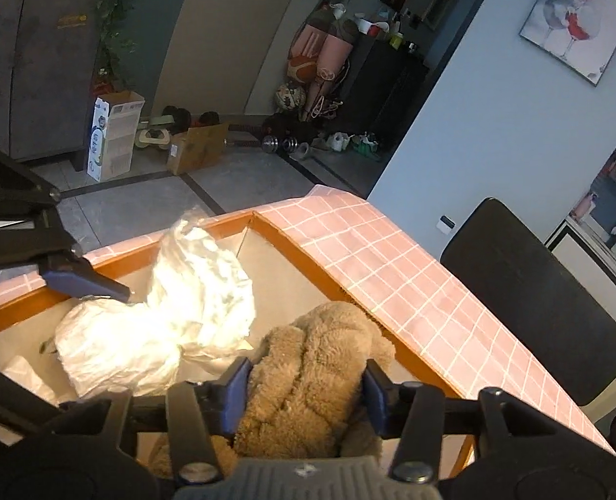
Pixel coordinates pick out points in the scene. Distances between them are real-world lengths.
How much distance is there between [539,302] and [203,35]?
89.59 inches

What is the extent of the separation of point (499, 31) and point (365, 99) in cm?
168.4

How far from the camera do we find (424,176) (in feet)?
6.414

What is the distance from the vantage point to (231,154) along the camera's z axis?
2.263 meters

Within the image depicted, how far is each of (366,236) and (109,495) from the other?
21.02 inches

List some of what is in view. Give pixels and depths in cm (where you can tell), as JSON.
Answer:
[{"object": "plush toy", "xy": [313, 370]}, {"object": "box", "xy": [293, 253], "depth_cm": 25.5}]

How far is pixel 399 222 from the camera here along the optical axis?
2115 millimetres

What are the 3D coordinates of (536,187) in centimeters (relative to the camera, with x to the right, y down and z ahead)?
(114.0, -33.7, 156.1)

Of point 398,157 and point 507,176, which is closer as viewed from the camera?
point 507,176

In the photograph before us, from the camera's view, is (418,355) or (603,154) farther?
(603,154)

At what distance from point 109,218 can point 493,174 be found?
1.848 metres

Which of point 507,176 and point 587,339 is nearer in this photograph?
point 587,339

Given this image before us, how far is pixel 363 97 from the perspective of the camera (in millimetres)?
3011

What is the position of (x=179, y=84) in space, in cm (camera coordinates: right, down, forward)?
(-82.2, -108.1, 209.2)

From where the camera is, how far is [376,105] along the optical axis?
10.569ft

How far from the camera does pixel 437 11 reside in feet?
11.056

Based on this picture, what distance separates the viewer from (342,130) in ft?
10.332

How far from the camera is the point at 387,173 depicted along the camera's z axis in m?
2.083
